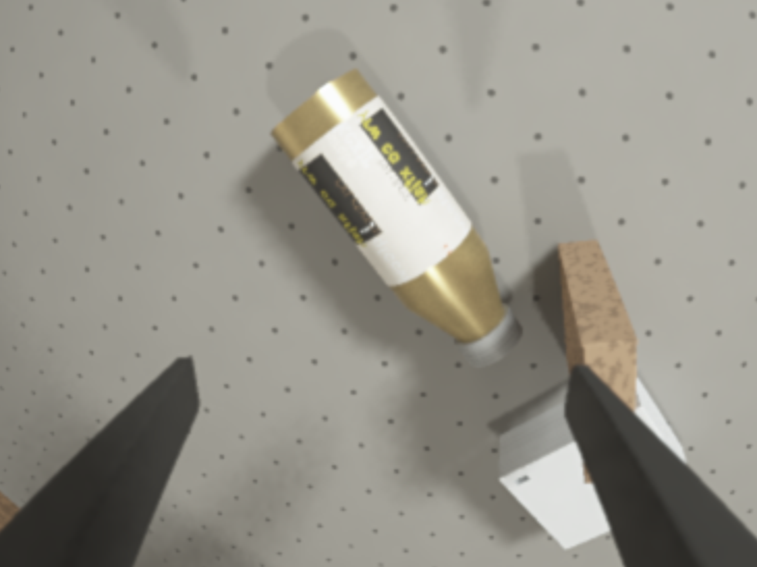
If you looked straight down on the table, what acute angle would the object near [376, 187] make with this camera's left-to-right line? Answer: approx. 52°
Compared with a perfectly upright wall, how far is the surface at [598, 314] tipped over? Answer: approx. 0°
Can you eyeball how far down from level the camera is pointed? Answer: approx. 62°
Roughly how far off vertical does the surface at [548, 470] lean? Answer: approx. 89°
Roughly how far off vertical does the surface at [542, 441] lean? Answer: approx. 0°
